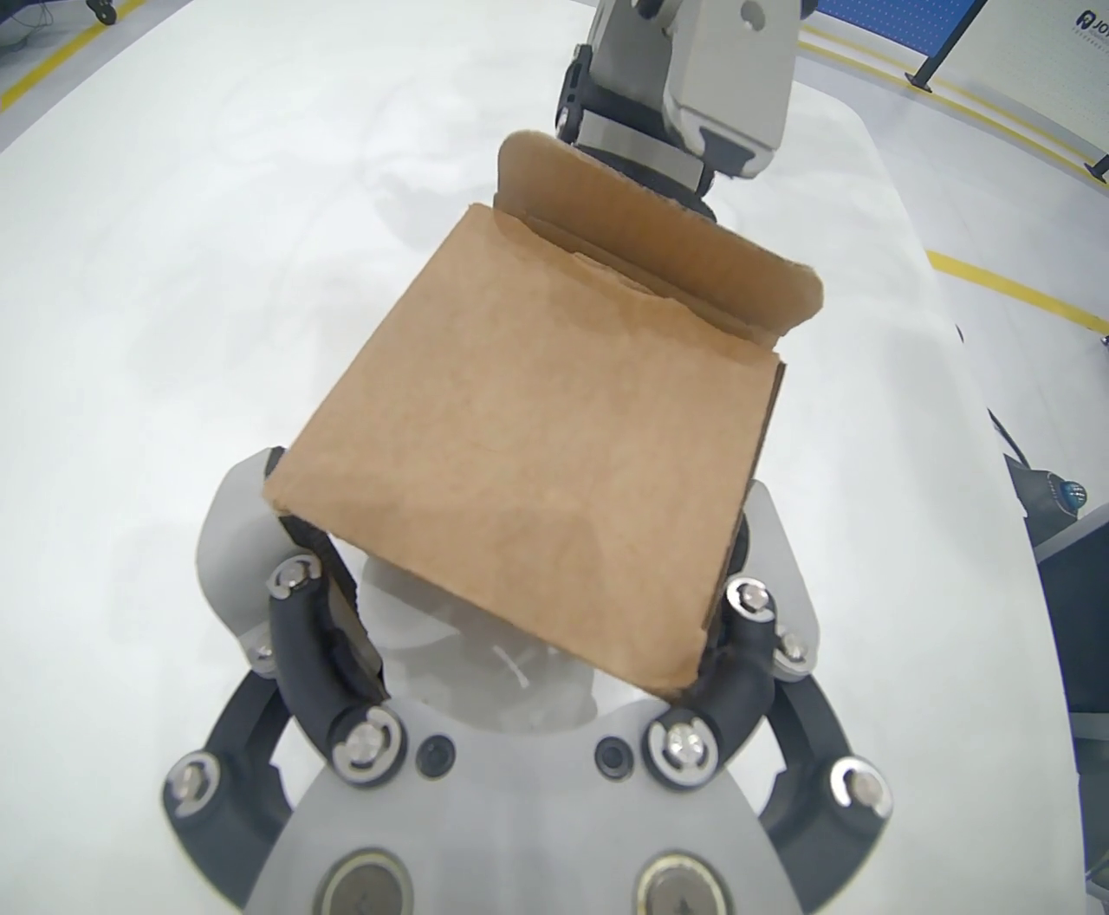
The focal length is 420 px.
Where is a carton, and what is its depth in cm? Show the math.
Position in the image: (536, 434)
Edges: (391, 312), (746, 487)
Size in the image = sqrt((746 - 391)^2 + (487 - 312)^2) = 396 px
Physical size: about 8.3 cm
Distance from the camera = focal length * physical size / size in the image = 420 * 8.3 / 396 = 8.8 cm
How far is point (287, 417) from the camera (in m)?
0.157
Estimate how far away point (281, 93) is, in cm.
23.6
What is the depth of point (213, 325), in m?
0.167
